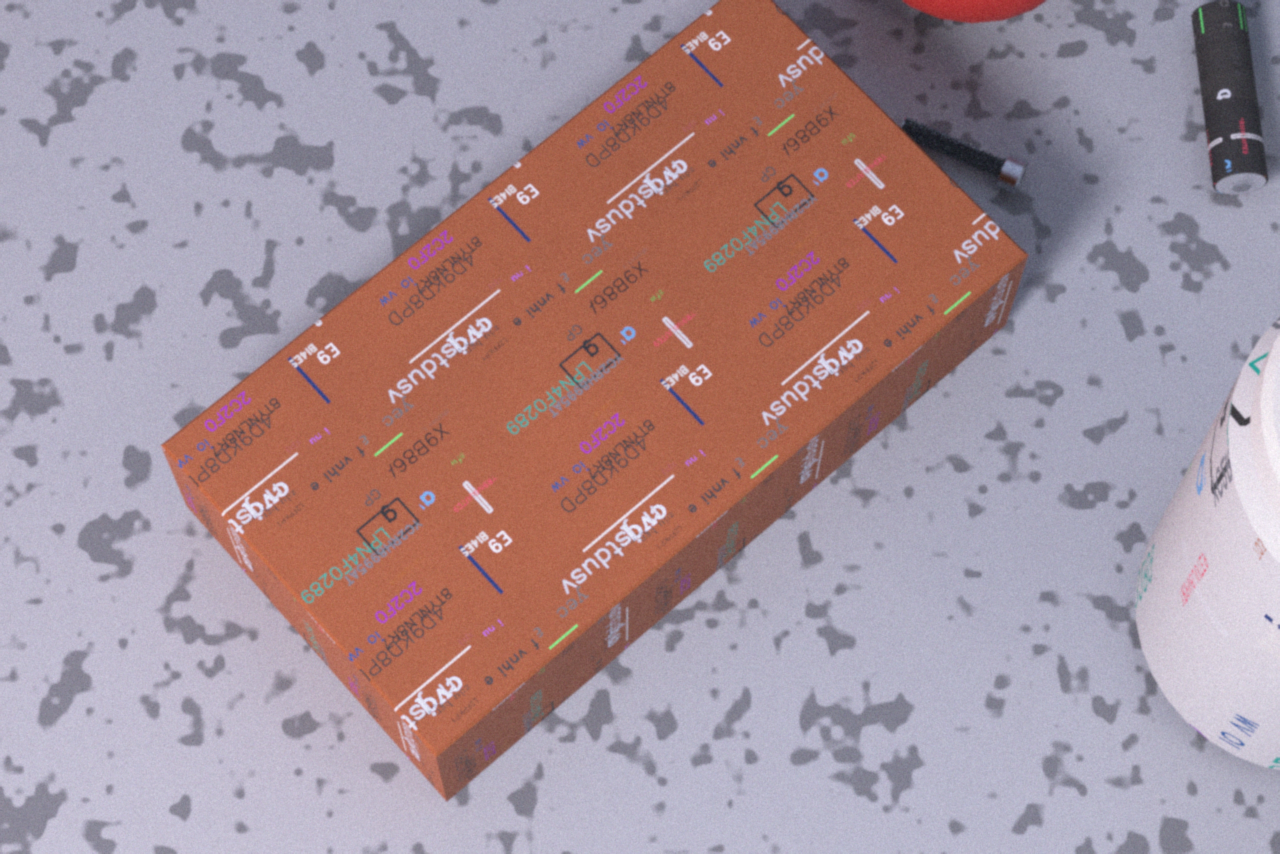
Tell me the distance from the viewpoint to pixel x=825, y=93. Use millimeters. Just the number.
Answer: 751
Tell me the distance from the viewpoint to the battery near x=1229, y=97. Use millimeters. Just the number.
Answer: 788
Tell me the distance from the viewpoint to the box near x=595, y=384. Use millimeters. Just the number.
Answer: 725
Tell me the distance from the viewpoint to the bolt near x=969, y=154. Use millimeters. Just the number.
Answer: 791
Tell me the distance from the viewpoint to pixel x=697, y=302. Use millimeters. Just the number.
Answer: 732
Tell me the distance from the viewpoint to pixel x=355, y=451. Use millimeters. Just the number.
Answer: 719
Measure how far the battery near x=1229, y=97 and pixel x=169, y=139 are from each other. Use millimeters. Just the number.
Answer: 277
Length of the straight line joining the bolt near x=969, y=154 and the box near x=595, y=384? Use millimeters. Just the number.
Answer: 132
